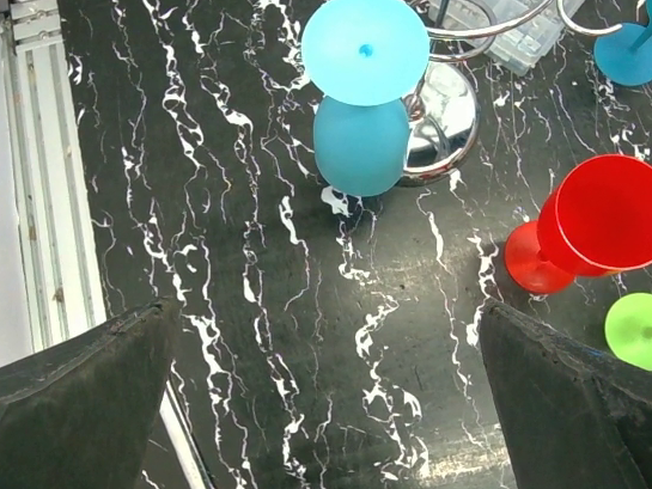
> How much distance separates the camera from point (570, 203)?
41.4 cm
> What distance is point (542, 340) from the camera at?
10.8 cm
> What is the true 3D distance from point (570, 203) to point (324, 196)?
23.6 cm
> Is point (311, 99) farther from the camera than point (407, 423), or is it the other way around?
Point (311, 99)
> Taking depth into account, what's the distance between point (192, 75) and point (407, 423)?
43.4 cm
